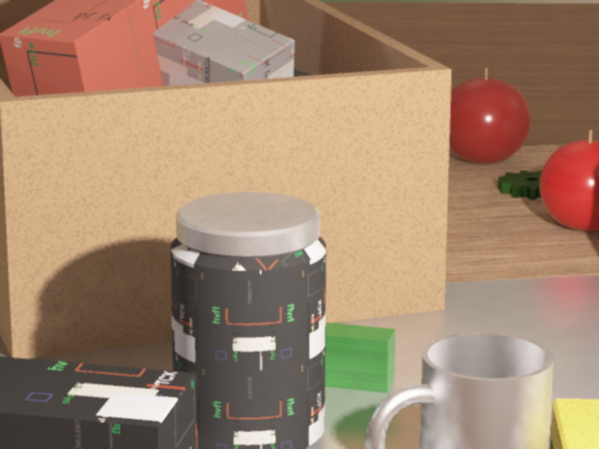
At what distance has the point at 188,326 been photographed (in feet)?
3.230

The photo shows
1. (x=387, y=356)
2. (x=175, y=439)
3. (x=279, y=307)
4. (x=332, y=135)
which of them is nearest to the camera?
(x=175, y=439)

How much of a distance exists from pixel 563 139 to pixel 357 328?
313.8 centimetres

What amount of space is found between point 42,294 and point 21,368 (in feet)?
0.637

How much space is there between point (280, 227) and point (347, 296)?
252mm

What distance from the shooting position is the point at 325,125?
3.835 ft

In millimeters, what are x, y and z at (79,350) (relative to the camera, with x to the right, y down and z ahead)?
(-143, 82, 1158)

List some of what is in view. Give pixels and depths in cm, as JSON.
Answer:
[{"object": "jar", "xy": [251, 318], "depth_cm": 96.8}]

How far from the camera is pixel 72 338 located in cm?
115.4

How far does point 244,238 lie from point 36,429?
0.505 feet

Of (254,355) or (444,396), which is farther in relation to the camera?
(254,355)

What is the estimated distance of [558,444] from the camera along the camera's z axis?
97.7cm

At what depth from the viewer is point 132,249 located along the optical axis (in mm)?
1150

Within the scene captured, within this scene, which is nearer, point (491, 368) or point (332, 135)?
point (491, 368)

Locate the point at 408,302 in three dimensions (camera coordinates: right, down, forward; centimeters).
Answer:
(7.5, 5.4, 122.7)

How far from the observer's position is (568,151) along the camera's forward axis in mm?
1392

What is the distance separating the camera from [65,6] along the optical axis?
4.123 feet

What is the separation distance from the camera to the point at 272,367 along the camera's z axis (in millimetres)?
979
